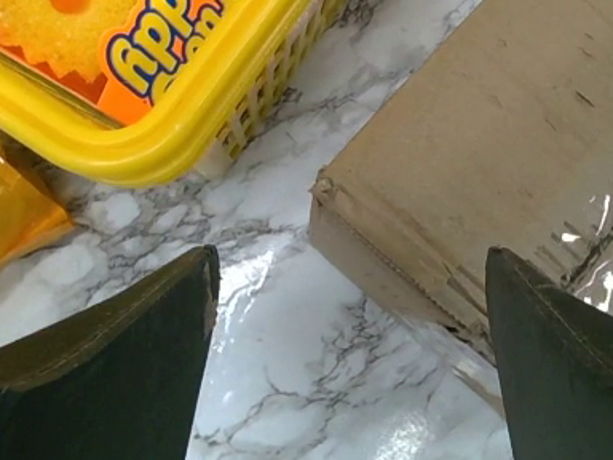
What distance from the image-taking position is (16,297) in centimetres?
39.9

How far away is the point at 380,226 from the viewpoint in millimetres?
217

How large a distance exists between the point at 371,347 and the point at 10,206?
0.22 metres

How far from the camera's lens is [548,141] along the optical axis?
0.22 meters

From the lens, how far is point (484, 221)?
216 millimetres

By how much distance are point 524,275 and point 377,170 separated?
0.349 feet

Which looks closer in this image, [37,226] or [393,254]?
[393,254]

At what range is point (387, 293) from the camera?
0.902ft

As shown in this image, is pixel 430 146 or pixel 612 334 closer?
pixel 612 334

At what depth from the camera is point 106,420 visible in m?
0.10

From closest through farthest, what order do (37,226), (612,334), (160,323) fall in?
(612,334), (160,323), (37,226)

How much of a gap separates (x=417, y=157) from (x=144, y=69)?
0.382 ft

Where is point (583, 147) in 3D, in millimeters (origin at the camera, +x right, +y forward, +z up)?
(102, 220, 30)

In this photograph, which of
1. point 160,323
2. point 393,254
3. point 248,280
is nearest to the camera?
point 160,323

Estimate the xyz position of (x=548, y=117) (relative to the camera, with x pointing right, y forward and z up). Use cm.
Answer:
(8.9, 22.1, 4.2)

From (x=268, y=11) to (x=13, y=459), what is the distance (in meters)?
0.12

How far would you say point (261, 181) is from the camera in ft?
1.34

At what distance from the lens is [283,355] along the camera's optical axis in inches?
15.68

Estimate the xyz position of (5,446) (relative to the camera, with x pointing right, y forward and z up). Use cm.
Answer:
(-3.2, 7.1, -2.3)

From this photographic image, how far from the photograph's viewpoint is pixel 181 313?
0.13 m

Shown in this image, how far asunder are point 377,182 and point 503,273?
0.09m

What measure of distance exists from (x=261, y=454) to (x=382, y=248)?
8.87 inches

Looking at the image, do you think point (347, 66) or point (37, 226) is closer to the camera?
point (37, 226)
